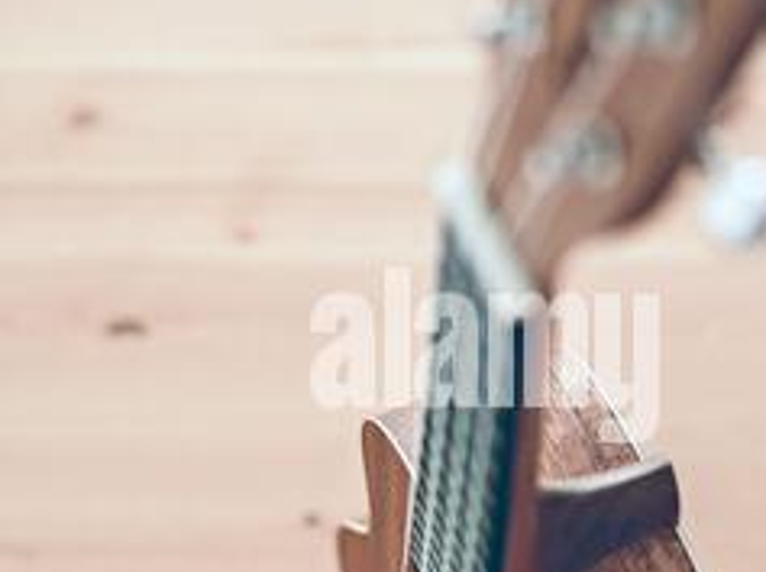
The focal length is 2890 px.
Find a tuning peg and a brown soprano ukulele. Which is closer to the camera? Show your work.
Tuning peg: at (738, 195), depth ≈ 56.3 cm
Brown soprano ukulele: at (534, 492), depth ≈ 68.2 cm
Compare the depths: 56.3 < 68.2
Closer: tuning peg
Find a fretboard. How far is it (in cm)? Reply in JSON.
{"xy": [470, 428], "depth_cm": 68.6}
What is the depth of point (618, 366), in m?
0.946
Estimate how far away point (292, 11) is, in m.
1.042
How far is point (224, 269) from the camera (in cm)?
97.0
